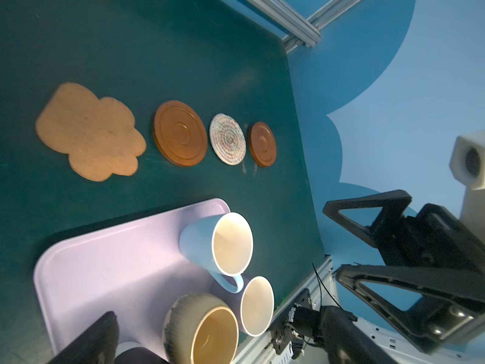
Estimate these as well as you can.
| Euclidean distance to the speckled cup near [196, 325] from fingertips | 194mm |
| TCP-closest the pale woven round near [226, 135] or the brown disc near [180, 135] | the brown disc |
